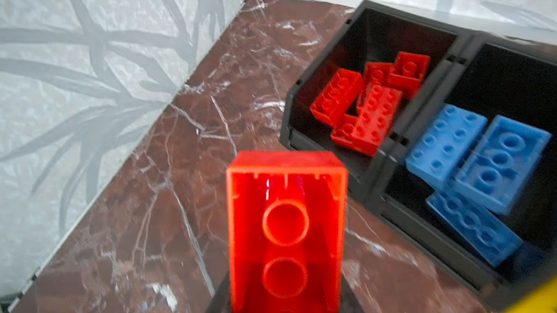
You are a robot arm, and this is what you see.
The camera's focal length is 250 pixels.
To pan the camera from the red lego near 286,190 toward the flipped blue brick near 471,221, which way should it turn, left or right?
Right.
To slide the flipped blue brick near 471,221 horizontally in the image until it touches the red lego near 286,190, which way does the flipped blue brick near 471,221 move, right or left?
Left.
